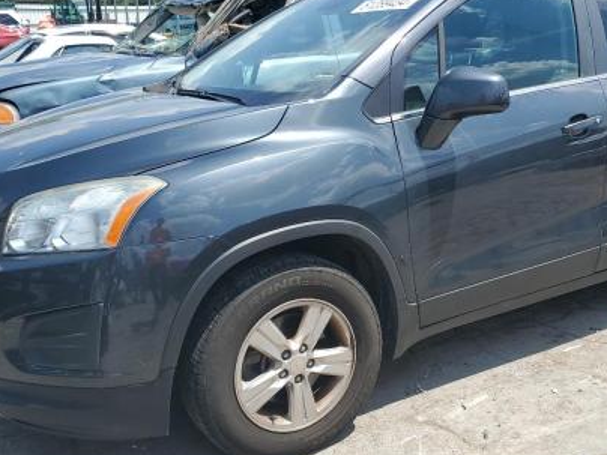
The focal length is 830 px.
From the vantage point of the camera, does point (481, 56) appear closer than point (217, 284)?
No

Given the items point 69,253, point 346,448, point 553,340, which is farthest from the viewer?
point 553,340

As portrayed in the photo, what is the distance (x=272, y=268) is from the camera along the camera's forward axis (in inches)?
117

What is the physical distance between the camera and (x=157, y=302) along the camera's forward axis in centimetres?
276

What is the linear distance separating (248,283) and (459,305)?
102 cm

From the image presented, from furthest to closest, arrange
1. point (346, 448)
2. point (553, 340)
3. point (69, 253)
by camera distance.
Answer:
point (553, 340) → point (346, 448) → point (69, 253)

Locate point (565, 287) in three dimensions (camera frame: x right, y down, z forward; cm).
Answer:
(125, 29, 388)

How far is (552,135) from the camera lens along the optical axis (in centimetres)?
358

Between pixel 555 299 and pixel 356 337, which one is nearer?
pixel 356 337

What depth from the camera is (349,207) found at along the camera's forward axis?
306 cm

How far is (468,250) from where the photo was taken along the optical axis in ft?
11.2

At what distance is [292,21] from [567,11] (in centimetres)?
132

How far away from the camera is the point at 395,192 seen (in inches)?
124

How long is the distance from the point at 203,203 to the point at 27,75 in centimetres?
479

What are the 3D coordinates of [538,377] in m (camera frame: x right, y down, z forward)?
(1.11, 0.71, 3.85)

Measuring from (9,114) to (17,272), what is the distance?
4.28 metres

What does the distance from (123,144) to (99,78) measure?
14.3 ft

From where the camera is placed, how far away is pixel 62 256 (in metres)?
2.75

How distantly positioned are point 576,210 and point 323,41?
1.38 m

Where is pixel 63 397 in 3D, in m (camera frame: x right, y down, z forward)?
(-0.80, 0.57, 2.82)

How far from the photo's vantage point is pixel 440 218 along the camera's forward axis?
130 inches

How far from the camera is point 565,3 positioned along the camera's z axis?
382 cm

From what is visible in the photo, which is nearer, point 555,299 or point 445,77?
point 445,77
